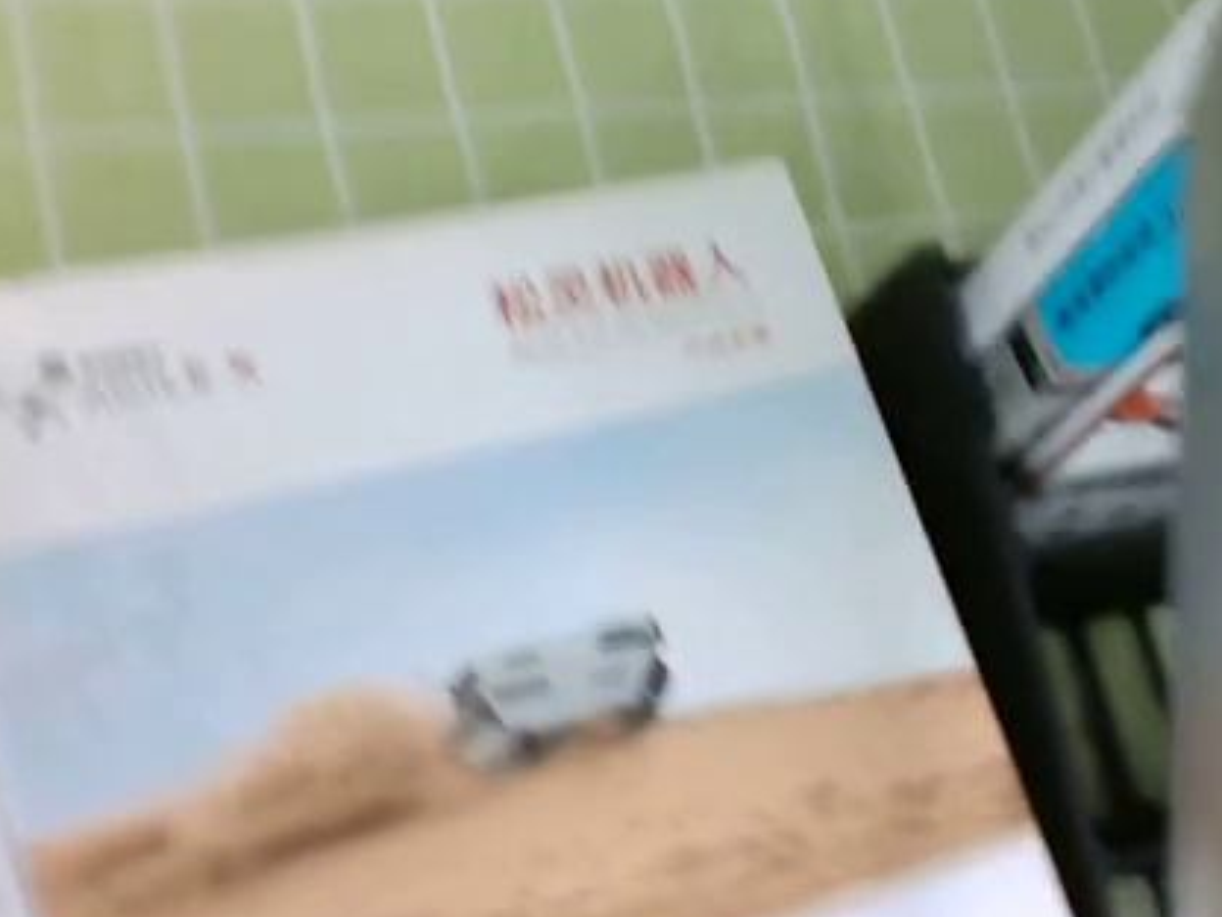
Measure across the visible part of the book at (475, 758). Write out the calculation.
Real size: about 21.6 cm
Opposite edges: (27, 873), (958, 635)
Apparent size = sqrt((958 - 27)^2 + (873 - 635)^2) = 961 px
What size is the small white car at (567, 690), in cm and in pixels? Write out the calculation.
Real size: about 5.0 cm
Opposite edges: (459, 722), (664, 663)
Apparent size = sqrt((664 - 459)^2 + (722 - 663)^2) = 213 px
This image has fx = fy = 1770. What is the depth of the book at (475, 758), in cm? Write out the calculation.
Depth = focal length * real size / apparent size = 1770 * 21.6 / 961 = 39.8 cm
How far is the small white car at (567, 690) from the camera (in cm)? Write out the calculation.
Depth = focal length * real size / apparent size = 1770 * 5.0 / 213 = 41.5 cm
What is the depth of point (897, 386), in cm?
47.8
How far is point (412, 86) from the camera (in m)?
0.520
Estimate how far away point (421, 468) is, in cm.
40.1
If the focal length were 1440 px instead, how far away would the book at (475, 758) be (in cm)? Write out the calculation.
Depth = focal length * real size / apparent size = 1440 * 21.6 / 961 = 32.4 cm
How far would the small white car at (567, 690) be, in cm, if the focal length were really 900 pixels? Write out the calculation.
Depth = focal length * real size / apparent size = 900 * 5.0 / 213 = 21.1 cm
